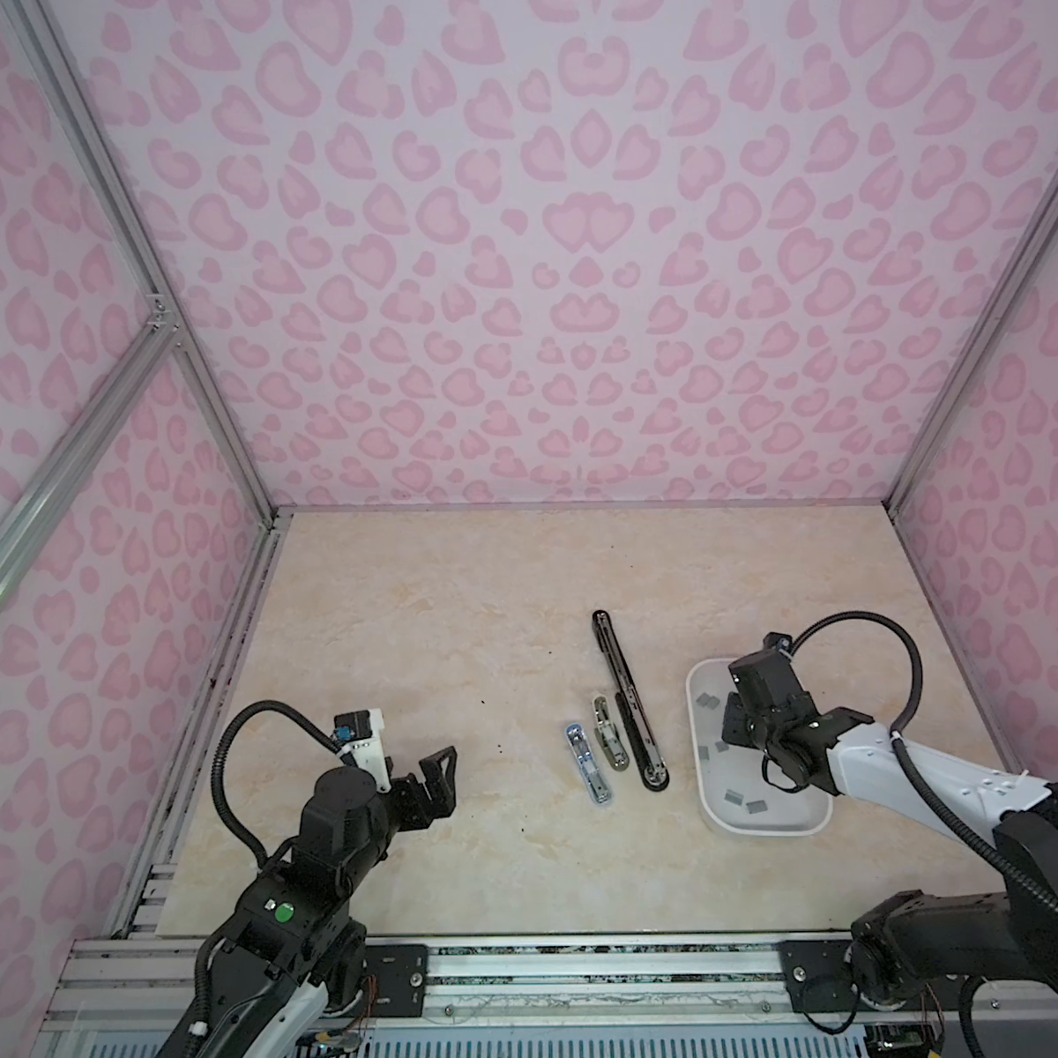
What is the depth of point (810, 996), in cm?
72.8
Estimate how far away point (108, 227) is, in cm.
84.4
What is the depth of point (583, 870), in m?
0.826
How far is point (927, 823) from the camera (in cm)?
54.1
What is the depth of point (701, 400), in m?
1.097
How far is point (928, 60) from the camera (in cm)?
75.6
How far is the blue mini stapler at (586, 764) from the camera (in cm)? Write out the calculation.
True size: about 11.7 cm
Opposite edges: (569, 723), (604, 806)
Size in the image = sqrt((604 - 569)^2 + (806 - 723)^2) = 90 px
Focal length: about 660 px
Distance = focal length * true size / size in the image = 660 * 11.7 / 90 = 85.8 cm
